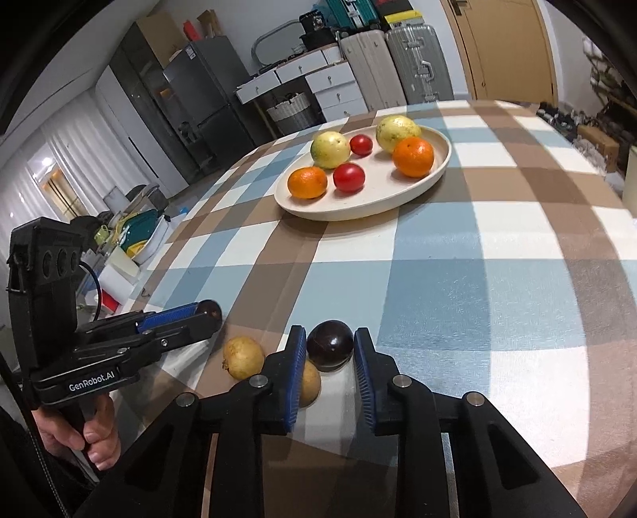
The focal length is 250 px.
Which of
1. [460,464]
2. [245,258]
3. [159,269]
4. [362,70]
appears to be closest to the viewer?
[460,464]

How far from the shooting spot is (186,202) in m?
2.190

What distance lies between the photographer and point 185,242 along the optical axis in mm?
311

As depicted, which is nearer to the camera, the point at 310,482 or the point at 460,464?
the point at 460,464

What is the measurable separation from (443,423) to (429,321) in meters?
0.059

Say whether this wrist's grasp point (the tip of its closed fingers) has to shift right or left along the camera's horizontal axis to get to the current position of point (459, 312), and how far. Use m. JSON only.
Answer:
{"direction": "right", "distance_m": 0.064}

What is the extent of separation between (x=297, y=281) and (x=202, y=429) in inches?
4.72

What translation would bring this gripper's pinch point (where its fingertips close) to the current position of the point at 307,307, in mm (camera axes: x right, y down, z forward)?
(-15, -17, 22)

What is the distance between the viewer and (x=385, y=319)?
0.125 meters

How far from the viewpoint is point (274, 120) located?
1.637m

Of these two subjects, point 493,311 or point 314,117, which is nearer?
point 493,311

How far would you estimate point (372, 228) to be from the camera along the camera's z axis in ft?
0.572

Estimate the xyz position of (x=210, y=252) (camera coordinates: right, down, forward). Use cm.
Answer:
(-13.4, -2.6, 25.1)

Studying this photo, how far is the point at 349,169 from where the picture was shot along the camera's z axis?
0.197m

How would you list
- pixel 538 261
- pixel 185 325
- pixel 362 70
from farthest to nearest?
pixel 362 70
pixel 185 325
pixel 538 261

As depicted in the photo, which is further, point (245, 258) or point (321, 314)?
point (245, 258)

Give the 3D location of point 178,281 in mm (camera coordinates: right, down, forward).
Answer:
(-177, 6, 247)

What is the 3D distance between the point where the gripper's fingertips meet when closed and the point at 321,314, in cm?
2.1

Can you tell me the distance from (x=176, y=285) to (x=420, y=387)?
268 mm

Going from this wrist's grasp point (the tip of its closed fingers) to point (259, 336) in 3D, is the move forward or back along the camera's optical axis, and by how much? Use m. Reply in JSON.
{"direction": "forward", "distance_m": 0.022}

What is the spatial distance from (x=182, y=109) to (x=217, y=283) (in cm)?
243.0

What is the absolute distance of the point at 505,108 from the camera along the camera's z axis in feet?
0.820

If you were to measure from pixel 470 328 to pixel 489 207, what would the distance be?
0.316 feet

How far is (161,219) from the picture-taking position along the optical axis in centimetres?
67.2

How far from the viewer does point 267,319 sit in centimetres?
15.8

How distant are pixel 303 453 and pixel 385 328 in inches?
3.00

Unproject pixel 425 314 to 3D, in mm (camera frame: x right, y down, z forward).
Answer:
(49, 19, 117)
